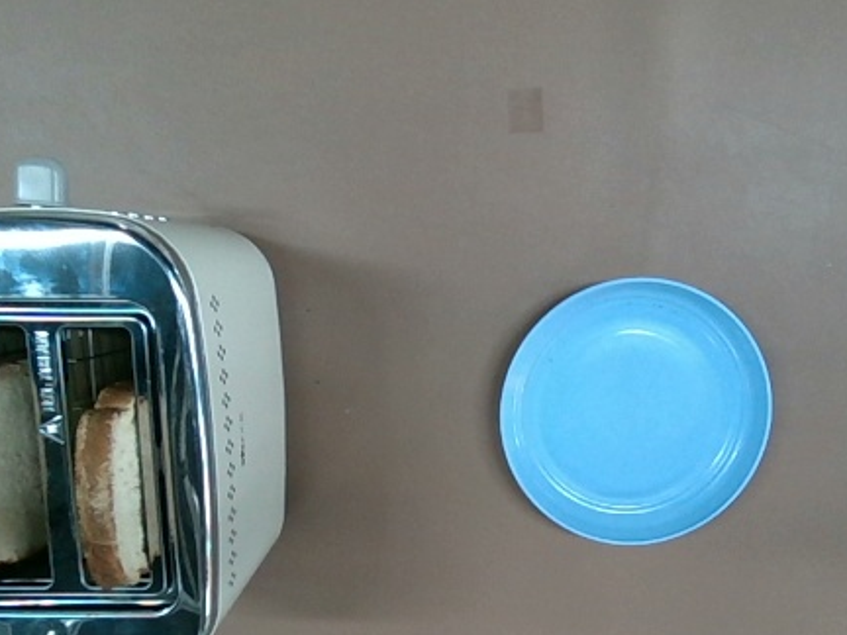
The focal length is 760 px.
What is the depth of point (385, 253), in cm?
54.6
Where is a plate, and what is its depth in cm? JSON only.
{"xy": [636, 414], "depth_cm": 56.7}
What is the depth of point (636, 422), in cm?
56.8
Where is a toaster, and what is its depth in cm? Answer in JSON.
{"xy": [99, 296], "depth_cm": 36.8}
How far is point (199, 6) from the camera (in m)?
0.51
